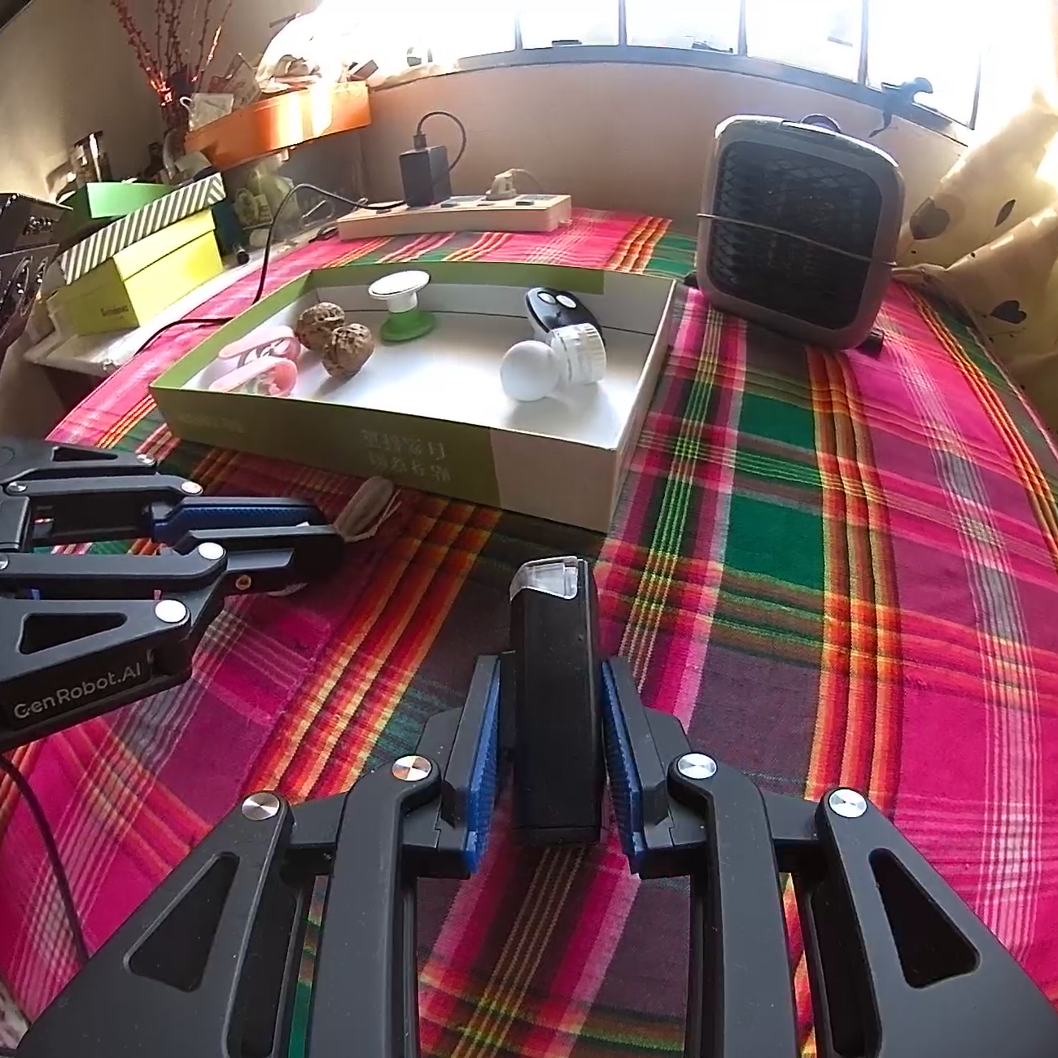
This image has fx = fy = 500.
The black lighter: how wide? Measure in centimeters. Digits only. 2
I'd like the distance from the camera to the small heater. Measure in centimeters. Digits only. 20
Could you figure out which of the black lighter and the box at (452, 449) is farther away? box
